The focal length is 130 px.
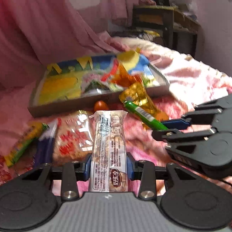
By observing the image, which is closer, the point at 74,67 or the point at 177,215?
the point at 177,215

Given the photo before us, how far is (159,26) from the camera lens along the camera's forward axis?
0.716m

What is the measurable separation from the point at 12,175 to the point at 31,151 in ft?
0.209

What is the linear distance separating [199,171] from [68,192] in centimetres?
11.0

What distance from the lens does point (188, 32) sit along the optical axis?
39.32 inches

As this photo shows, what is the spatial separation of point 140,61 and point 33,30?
47.8cm

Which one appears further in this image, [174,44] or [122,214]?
[174,44]

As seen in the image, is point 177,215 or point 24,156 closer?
point 177,215

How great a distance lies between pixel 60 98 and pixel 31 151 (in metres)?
0.171

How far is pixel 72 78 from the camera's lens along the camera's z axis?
0.401 metres

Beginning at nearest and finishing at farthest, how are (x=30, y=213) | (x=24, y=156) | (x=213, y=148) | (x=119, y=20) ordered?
(x=30, y=213)
(x=213, y=148)
(x=24, y=156)
(x=119, y=20)

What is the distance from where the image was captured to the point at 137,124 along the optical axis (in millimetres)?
268

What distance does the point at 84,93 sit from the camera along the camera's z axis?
0.317 m

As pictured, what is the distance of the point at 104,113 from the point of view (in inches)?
7.02

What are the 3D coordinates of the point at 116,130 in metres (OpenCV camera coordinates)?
(0.000, 0.018, 0.159)

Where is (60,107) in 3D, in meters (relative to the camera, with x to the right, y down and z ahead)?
(-0.121, -0.020, 0.277)

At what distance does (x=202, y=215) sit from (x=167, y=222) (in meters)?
0.017

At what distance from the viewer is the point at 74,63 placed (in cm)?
44.8

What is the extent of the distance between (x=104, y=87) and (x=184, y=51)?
6.170ft

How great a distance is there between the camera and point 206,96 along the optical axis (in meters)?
0.331

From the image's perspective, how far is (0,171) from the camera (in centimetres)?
16.6

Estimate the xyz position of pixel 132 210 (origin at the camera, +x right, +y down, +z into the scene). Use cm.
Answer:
(0.8, 4.2, 4.8)

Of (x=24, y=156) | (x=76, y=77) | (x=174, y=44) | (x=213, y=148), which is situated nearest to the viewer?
(x=213, y=148)
